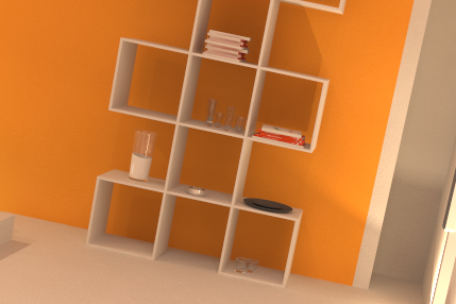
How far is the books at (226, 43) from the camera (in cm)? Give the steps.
Edges: (205, 40), (248, 47)
Actual span: about 24.9 cm
Span in pixels = sqrt((248 - 205)^2 + (47 - 40)^2) = 44 px
Focal length: about 940 px
Depth = focal length * actual span / span in pixels = 940 * 24.9 / 44 = 532.0 cm
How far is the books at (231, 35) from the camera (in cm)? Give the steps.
Edges: (207, 33), (251, 39)
Actual span: about 25.4 cm
Span in pixels = sqrt((251 - 207)^2 + (39 - 33)^2) = 44 px
Depth = focal length * actual span / span in pixels = 940 * 25.4 / 44 = 542.6 cm
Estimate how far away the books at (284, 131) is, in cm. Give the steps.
Edges: (260, 127), (302, 135)
Actual span: about 24.1 cm
Span in pixels = sqrt((302 - 260)^2 + (135 - 127)^2) = 43 px
Depth = focal length * actual span / span in pixels = 940 * 24.1 / 43 = 526.8 cm
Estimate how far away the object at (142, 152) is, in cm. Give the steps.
Edges: (146, 130), (138, 180)
Actual span: about 29.3 cm
Span in pixels = sqrt((146 - 138)^2 + (180 - 130)^2) = 51 px
Depth = focal length * actual span / span in pixels = 940 * 29.3 / 51 = 540.0 cm
